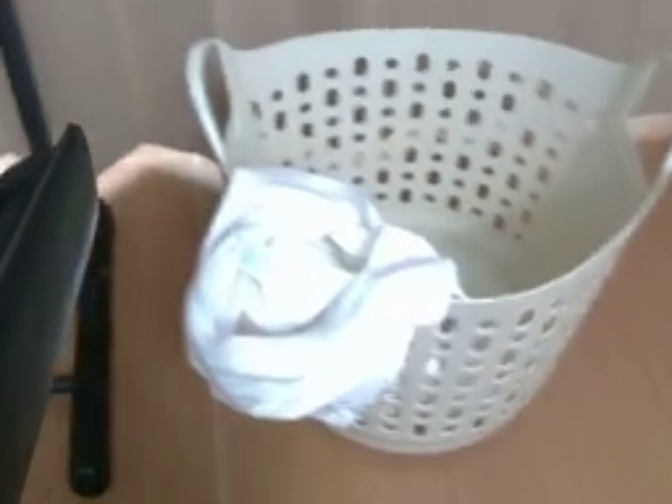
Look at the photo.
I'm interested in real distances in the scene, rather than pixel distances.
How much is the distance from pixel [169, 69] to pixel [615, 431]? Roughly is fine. ~73 centimetres
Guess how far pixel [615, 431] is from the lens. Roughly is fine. ~98 centimetres
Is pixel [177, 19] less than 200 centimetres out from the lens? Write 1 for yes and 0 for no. 1
